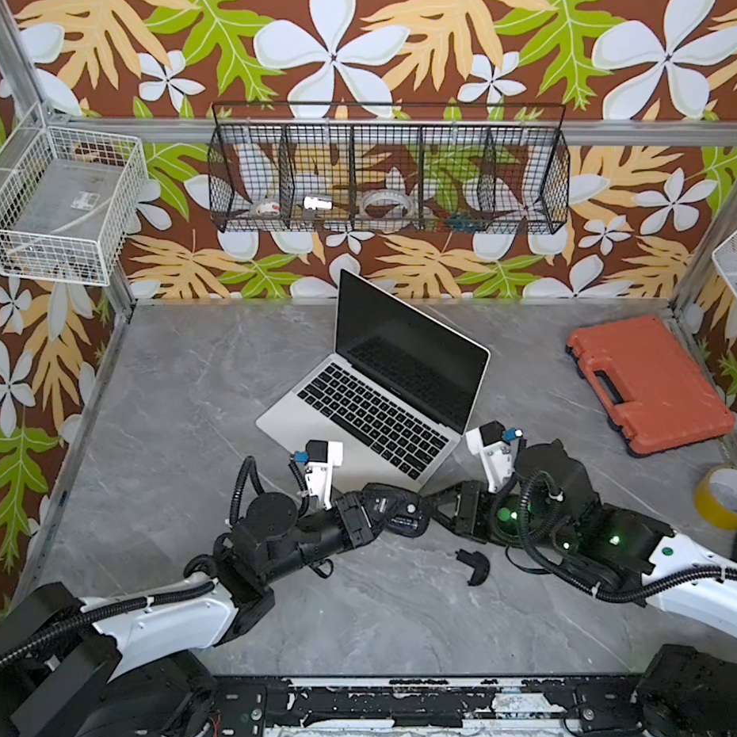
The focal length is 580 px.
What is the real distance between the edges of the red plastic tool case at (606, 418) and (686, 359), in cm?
19.9
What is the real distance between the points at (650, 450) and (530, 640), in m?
0.39
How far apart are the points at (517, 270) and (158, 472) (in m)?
0.79
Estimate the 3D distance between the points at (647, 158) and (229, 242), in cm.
78.2
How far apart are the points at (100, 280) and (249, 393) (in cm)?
35.2
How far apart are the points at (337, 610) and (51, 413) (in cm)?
59.0
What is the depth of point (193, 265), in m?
1.19
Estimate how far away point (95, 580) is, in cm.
87.2
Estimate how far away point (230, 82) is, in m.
0.90
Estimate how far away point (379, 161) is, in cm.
97.2
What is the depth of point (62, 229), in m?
0.82
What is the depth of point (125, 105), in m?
0.93
